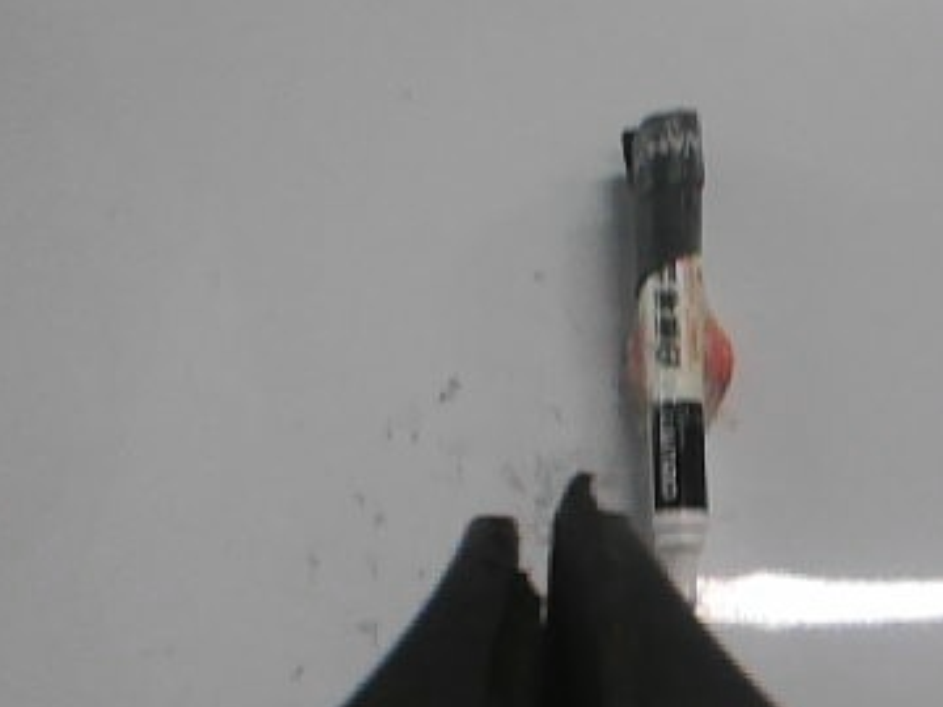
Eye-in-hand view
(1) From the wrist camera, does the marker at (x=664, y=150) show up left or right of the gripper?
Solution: right
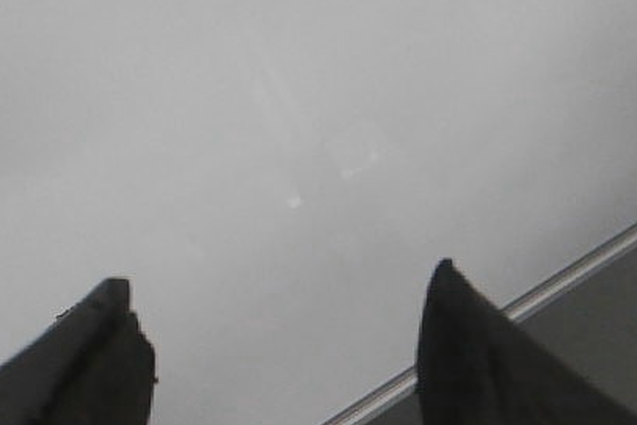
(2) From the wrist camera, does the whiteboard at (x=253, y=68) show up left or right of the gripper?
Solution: left
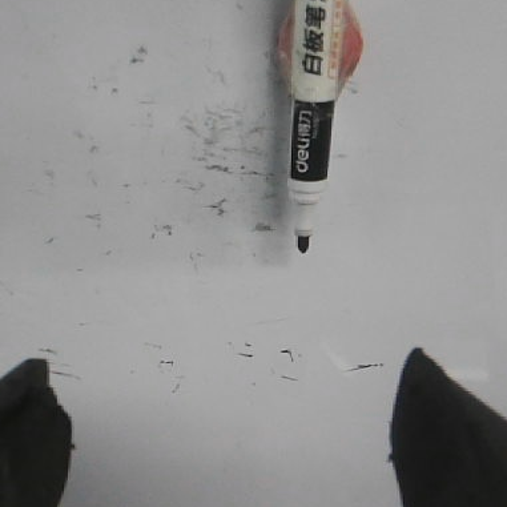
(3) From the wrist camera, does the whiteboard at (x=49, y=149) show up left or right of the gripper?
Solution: left
